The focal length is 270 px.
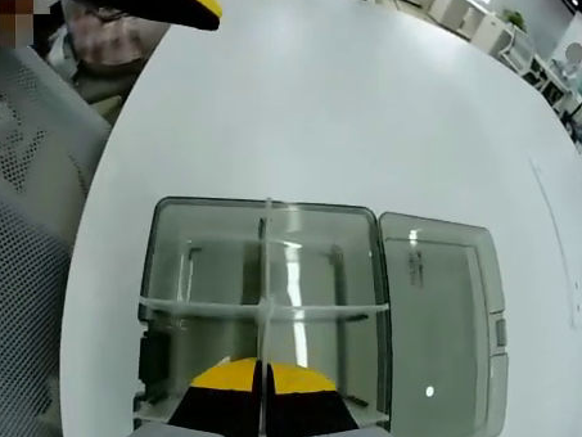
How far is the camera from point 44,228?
14.5 centimetres

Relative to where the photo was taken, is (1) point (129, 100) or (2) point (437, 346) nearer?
(2) point (437, 346)

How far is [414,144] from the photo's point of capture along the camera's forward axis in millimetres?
245

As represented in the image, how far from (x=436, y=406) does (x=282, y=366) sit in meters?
0.109

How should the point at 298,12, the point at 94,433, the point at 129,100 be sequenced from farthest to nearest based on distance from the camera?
the point at 298,12, the point at 129,100, the point at 94,433

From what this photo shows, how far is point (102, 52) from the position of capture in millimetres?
598

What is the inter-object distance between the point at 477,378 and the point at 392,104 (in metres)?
0.271

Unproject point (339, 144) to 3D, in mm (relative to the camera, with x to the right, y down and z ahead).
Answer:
(42, -63, 225)

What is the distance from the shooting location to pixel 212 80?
0.243 m

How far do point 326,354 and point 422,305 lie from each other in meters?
0.064

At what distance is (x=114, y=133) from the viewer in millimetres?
197

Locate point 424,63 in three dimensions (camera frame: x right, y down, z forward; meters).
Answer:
(0.223, -0.255, 0.354)

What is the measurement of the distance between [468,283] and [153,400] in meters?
0.204

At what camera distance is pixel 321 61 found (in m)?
0.289

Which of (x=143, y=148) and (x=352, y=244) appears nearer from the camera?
(x=352, y=244)

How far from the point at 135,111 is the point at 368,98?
235 millimetres

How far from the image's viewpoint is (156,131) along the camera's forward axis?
20.2 cm

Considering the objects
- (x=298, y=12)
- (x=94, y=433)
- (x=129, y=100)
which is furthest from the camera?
(x=298, y=12)

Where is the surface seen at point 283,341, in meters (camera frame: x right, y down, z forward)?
(-0.004, 0.071, 0.147)

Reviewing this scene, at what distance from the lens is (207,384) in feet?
0.242

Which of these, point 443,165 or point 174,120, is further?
point 443,165

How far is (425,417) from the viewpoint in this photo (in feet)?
0.370

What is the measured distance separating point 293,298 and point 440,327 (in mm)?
95
